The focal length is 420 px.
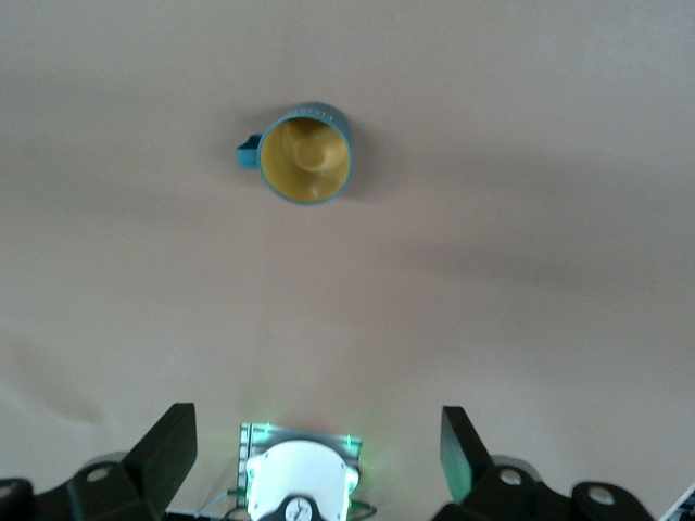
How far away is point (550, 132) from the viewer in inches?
17.22

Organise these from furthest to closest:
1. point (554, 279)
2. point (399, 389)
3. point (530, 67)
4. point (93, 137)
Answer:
point (399, 389) → point (554, 279) → point (93, 137) → point (530, 67)

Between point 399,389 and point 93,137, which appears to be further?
point 399,389

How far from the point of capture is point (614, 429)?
25.27 inches

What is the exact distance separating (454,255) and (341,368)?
0.757ft

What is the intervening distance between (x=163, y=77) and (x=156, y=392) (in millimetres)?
452

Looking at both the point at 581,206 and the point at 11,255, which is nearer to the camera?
the point at 581,206

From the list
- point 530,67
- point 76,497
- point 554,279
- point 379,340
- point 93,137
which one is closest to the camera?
point 76,497

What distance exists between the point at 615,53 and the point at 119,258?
23.36 inches

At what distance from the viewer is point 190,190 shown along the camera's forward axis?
1.577 feet

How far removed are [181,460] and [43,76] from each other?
465 mm

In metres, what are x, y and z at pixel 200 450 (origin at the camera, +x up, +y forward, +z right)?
(-0.316, 0.697, -0.250)

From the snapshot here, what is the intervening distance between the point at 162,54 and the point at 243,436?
0.556 m

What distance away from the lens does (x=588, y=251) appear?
0.501m

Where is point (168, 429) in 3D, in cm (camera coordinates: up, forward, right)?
(-5.2, 12.9, -5.6)

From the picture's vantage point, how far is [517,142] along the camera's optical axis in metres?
0.443

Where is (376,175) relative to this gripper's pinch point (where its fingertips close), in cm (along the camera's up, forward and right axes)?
(15.6, 30.2, 4.0)

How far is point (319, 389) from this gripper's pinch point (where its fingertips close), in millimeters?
476

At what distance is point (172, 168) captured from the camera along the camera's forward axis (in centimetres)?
46.9

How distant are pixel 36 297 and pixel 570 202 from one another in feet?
2.251

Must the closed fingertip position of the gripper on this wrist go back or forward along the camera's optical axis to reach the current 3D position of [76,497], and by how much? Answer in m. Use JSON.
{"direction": "back", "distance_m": 0.066}

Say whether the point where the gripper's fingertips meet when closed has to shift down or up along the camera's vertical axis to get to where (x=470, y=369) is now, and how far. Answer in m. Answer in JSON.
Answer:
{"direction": "down", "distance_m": 0.093}

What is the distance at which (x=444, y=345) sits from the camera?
57.5 cm

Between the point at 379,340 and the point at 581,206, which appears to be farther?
the point at 379,340

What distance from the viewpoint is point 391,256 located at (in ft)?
1.682

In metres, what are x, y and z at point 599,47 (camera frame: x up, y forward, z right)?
(0.206, 0.398, 0.239)

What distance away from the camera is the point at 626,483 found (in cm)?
70.3
